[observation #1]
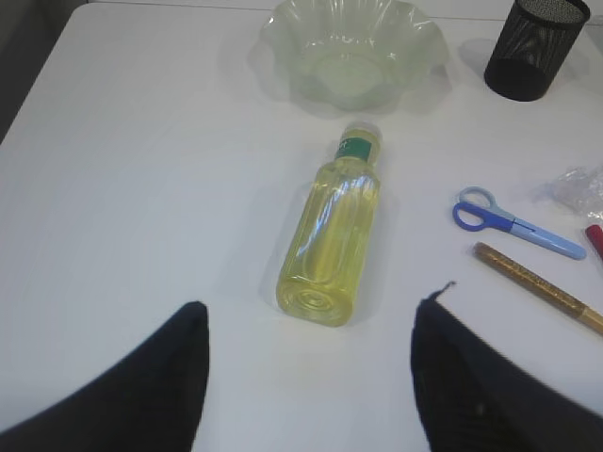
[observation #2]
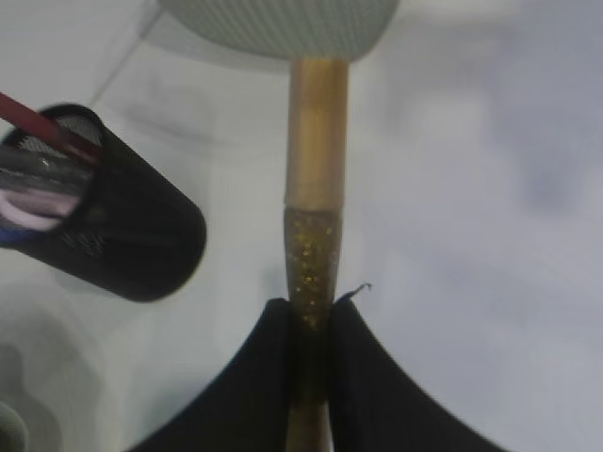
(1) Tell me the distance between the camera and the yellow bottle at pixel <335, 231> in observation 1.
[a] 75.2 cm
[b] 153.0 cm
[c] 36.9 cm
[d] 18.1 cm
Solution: [c] 36.9 cm
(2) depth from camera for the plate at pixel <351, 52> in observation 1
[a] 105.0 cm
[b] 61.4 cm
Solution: [b] 61.4 cm
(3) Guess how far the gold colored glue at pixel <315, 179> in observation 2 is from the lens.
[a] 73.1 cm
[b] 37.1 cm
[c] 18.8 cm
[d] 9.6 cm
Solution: [d] 9.6 cm
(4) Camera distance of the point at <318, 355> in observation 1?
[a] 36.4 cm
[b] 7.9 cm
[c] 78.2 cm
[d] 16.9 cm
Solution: [a] 36.4 cm
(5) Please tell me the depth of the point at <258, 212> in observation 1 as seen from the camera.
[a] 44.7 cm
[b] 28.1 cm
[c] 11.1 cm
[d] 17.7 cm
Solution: [a] 44.7 cm
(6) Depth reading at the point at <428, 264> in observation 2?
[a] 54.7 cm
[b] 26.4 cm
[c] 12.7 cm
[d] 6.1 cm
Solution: [b] 26.4 cm
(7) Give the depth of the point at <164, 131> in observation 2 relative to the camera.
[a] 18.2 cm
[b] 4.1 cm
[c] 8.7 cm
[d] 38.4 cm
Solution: [d] 38.4 cm
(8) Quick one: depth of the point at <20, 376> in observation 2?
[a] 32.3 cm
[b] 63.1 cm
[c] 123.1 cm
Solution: [a] 32.3 cm
